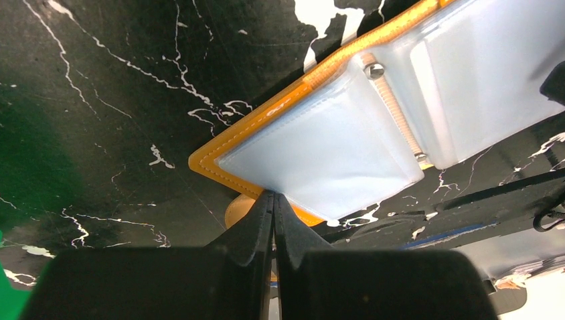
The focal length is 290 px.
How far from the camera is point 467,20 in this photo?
0.283ft

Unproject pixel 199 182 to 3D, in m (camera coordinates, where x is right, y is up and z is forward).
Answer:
(-0.038, -0.010, 0.134)

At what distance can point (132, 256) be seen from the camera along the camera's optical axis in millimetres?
33

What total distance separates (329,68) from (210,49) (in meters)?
0.038

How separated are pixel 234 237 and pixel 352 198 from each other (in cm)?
9.2

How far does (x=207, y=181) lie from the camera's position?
0.134 m

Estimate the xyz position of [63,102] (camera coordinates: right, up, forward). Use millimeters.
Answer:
(-67, 18, 87)

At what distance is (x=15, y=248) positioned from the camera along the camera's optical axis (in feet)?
0.474

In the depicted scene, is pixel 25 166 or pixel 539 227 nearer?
pixel 25 166

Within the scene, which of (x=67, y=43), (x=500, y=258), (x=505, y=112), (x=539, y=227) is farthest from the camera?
(x=500, y=258)

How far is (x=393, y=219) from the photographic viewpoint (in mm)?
245

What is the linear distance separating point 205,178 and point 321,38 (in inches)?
3.10

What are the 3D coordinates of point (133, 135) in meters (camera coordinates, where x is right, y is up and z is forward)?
(-0.054, 0.009, 0.103)

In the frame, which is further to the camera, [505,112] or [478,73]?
[505,112]

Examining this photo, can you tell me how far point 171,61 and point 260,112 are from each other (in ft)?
0.110

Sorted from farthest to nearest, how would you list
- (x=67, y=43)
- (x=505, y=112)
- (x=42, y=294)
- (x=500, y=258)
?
1. (x=500, y=258)
2. (x=505, y=112)
3. (x=67, y=43)
4. (x=42, y=294)

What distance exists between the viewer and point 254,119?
0.105 meters

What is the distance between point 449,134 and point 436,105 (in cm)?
2.5

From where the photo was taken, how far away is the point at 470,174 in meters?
0.192

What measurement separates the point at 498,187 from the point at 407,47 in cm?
20.8

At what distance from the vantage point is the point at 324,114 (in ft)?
0.343

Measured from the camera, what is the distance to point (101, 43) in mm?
76

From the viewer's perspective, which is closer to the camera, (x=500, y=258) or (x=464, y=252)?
(x=464, y=252)
